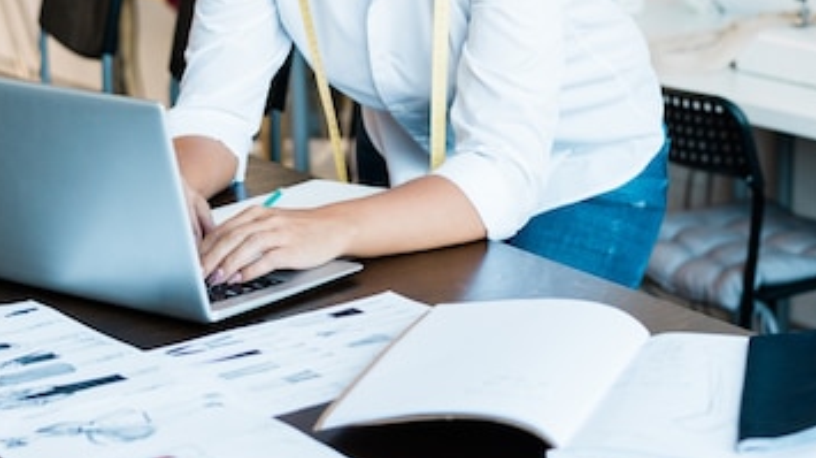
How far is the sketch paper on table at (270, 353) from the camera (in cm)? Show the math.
Edges: (153, 360), (410, 298)
Physical span: about 22.4 cm
Apparent span = sqrt((410 - 153)^2 + (360 - 298)^2) = 264 px
Focal length: about 1920 px
Distance = focal length * physical span / apparent span = 1920 * 22.4 / 264 = 162.9 cm
